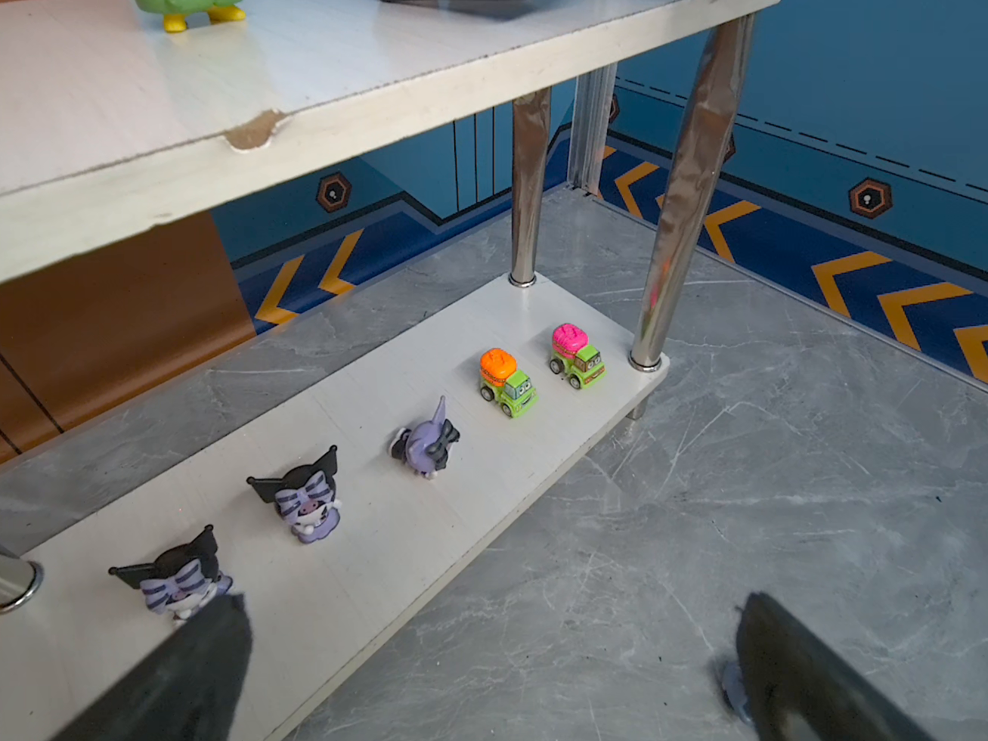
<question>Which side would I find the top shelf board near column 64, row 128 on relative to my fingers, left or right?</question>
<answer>left</answer>
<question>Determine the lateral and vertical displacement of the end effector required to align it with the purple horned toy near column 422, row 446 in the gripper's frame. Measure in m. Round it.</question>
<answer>Move 0.05 m left and 0.14 m down.</answer>
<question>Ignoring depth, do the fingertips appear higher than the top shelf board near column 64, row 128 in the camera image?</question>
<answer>No.</answer>
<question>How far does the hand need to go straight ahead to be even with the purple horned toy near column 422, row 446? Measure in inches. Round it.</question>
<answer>Approximately 9 in.</answer>
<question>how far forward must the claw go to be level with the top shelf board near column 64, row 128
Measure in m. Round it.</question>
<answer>Still 0.07 m.</answer>
